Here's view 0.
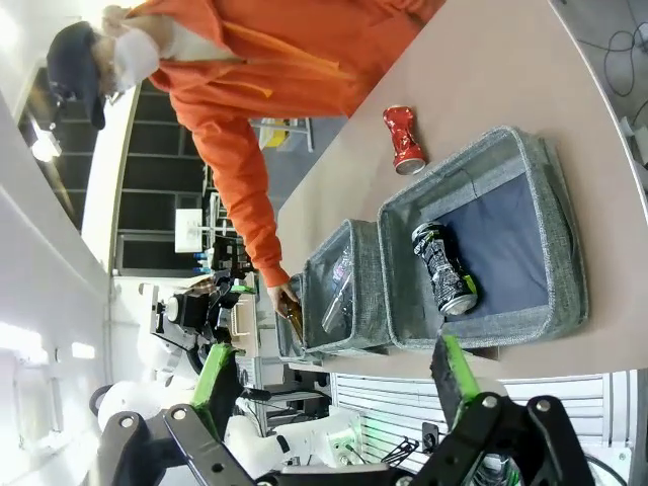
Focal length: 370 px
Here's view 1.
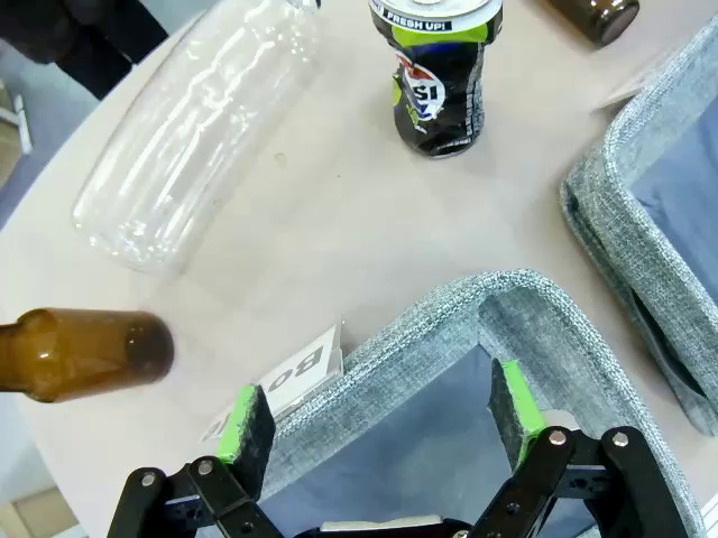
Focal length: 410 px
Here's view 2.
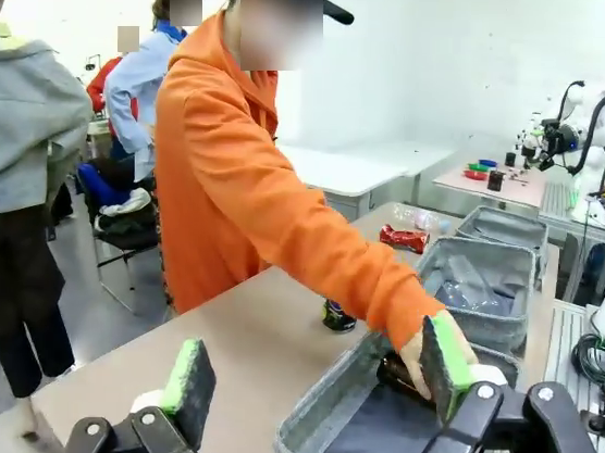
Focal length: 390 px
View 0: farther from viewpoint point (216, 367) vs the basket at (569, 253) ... the basket at (569, 253)
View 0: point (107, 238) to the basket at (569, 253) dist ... 5798 millimetres
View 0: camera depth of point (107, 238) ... 4911 millimetres
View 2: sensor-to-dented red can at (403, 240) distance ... 968 millimetres
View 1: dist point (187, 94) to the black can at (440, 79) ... 211 millimetres
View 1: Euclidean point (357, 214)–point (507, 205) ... 95 millimetres
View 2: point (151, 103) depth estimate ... 1364 millimetres
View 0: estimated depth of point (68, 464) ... 2356 millimetres
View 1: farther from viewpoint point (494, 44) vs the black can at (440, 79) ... point (494, 44)
